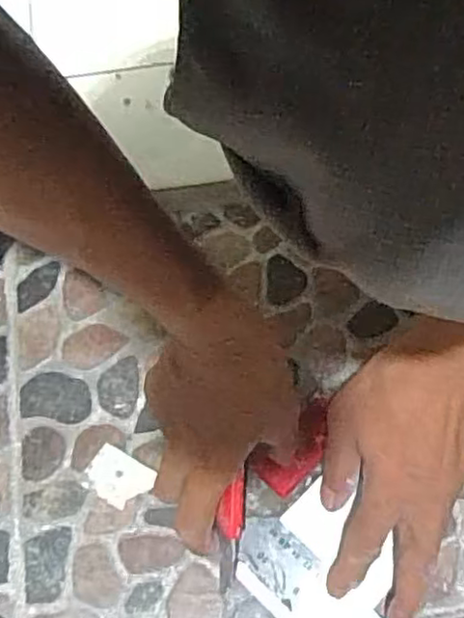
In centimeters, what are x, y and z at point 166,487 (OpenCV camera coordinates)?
(-4.1, 11.2, 41.6)

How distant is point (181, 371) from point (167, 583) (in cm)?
15.3

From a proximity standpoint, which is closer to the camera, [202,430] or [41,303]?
[202,430]

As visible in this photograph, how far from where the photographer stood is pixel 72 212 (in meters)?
0.289

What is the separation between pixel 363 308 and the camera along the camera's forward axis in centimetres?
49.2

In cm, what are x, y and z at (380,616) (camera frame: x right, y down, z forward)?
(9.3, 19.3, 40.6)

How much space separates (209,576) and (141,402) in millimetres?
128

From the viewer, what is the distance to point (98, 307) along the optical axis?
1.664 ft

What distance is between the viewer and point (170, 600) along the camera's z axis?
42.8 centimetres

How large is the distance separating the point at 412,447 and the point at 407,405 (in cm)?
2.3

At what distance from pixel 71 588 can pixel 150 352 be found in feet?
0.549

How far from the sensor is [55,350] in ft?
1.634

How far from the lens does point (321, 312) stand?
495mm

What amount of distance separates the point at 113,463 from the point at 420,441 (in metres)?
0.215

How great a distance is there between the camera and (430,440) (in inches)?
14.22

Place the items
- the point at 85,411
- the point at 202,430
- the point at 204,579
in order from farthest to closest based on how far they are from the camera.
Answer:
the point at 85,411
the point at 204,579
the point at 202,430

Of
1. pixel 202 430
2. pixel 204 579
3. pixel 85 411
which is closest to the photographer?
pixel 202 430

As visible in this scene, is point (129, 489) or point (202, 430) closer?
point (202, 430)

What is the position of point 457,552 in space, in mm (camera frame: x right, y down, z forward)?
(149, 162, 427)

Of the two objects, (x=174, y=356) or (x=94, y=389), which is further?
(x=94, y=389)

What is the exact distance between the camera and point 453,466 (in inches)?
14.35

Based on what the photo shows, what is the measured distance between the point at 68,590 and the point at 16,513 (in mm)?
63

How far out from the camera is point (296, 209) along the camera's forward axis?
0.201 m
